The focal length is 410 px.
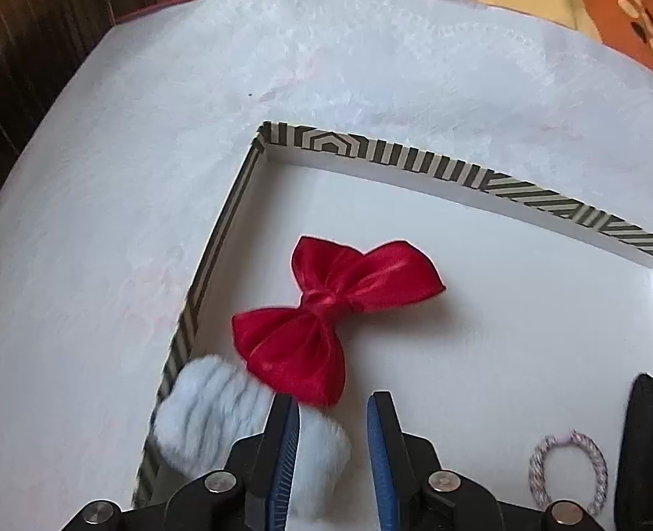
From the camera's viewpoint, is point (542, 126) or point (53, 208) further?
point (542, 126)

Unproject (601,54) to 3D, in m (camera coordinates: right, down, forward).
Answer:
(0.278, -0.225, 0.304)

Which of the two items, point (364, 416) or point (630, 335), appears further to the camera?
point (630, 335)

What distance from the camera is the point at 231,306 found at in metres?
0.21

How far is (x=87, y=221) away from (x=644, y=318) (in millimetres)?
407

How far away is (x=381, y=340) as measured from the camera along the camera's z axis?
8.42 inches

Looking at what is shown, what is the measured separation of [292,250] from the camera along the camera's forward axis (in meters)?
0.24

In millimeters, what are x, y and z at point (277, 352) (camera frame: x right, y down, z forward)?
(-22, 38, 175)

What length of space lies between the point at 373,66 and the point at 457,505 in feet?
1.03

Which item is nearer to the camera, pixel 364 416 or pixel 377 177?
pixel 364 416

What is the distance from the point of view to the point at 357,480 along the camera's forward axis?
0.580 feet

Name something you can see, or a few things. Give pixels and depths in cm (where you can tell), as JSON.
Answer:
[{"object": "braided pink-grey hair tie", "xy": [568, 472]}, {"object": "fluffy white scrunchie", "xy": [216, 419], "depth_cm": 14.9}, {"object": "black pouch", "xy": [648, 452], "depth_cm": 16.4}, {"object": "red bow", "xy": [328, 313], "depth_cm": 18.9}]

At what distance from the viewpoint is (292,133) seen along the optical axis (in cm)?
24.3

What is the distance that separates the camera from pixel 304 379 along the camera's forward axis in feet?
0.54

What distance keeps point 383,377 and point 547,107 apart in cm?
27.4

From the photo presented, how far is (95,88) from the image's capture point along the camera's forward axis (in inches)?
11.54

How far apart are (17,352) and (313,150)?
226mm

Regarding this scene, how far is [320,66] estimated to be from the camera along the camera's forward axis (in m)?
0.30
